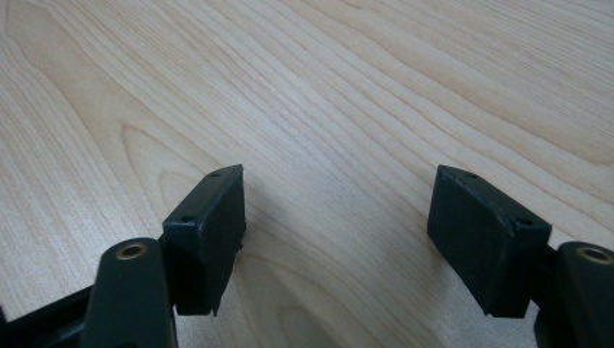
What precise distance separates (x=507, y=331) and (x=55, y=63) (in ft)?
0.705

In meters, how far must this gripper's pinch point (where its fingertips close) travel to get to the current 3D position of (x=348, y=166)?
0.014

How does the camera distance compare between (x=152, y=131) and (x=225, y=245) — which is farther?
(x=152, y=131)

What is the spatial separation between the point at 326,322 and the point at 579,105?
139mm

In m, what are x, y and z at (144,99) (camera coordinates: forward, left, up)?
(0.139, 0.072, 0.033)

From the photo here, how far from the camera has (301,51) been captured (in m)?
0.152

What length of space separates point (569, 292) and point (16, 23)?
25.2 centimetres

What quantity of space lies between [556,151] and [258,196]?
0.117 metres

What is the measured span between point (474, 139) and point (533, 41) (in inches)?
2.92

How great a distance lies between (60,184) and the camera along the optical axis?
0.119 meters

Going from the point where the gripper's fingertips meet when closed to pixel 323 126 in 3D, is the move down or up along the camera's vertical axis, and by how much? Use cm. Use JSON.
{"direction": "up", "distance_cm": 2.6}

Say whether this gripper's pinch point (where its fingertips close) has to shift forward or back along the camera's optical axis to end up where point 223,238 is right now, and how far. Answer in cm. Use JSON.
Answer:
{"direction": "back", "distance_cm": 3.6}

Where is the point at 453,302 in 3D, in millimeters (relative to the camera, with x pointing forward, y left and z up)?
(96, -45, -39)

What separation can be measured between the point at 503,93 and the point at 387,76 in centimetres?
5.1

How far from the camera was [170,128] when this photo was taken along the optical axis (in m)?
0.131

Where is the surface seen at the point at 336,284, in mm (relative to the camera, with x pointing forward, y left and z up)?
(99, -10, -35)

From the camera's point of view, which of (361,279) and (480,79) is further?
(480,79)

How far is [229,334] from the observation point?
9.3cm

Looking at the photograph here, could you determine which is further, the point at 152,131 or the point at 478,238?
the point at 152,131

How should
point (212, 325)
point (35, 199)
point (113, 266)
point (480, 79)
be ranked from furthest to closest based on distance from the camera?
1. point (480, 79)
2. point (35, 199)
3. point (212, 325)
4. point (113, 266)

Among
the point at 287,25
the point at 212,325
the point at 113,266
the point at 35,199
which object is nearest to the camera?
the point at 113,266

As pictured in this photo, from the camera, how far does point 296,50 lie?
15.3cm

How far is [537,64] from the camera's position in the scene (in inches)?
5.73

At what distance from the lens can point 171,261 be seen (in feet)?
0.221

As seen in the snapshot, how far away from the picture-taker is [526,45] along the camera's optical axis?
15.2cm

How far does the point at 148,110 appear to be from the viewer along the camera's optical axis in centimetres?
13.6

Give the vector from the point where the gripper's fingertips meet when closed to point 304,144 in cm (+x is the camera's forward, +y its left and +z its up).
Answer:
(1.3, 0.9, 1.8)
